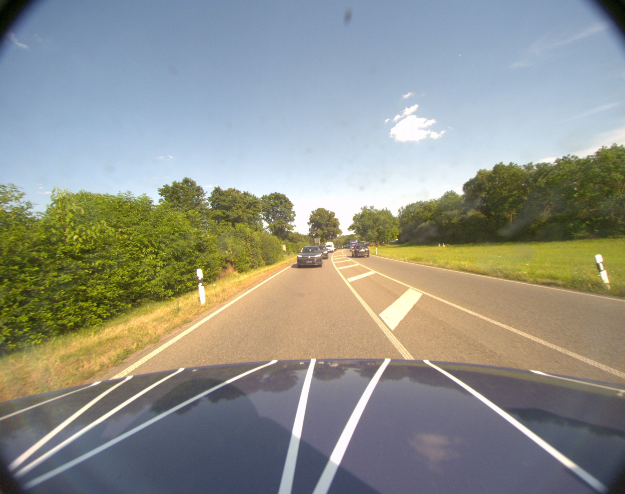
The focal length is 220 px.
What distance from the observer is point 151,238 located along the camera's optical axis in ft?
20.8

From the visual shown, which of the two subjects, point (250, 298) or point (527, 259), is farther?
point (527, 259)

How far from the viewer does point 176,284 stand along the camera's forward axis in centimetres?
725

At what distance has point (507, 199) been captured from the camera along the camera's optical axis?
47059 millimetres

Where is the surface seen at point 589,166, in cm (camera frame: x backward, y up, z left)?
(-3054, 1152, -3834)

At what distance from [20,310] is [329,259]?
2300 centimetres

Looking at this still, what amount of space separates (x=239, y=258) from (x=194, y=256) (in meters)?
6.47

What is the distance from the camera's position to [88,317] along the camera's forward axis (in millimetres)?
4584

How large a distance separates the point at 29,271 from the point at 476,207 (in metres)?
76.5

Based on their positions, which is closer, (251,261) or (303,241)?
(251,261)

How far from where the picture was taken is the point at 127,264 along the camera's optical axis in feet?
19.9

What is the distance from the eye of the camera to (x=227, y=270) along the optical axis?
45.1 feet

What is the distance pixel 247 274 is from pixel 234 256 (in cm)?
148

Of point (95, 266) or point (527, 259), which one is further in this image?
point (527, 259)

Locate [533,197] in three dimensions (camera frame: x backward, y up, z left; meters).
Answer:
(-42.05, 9.97, -42.16)

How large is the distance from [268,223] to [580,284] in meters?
61.0

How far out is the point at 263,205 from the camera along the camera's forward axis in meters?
57.5

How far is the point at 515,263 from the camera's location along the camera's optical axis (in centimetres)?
1469

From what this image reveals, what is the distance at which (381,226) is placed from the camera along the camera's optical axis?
78.8 meters

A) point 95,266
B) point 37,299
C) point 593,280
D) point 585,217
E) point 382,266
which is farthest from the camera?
point 585,217

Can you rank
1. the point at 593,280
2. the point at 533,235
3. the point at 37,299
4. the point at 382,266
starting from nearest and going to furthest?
the point at 37,299, the point at 593,280, the point at 382,266, the point at 533,235

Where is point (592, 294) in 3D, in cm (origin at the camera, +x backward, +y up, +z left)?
(-597, -121, -756)

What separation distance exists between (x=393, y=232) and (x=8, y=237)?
83.6 m
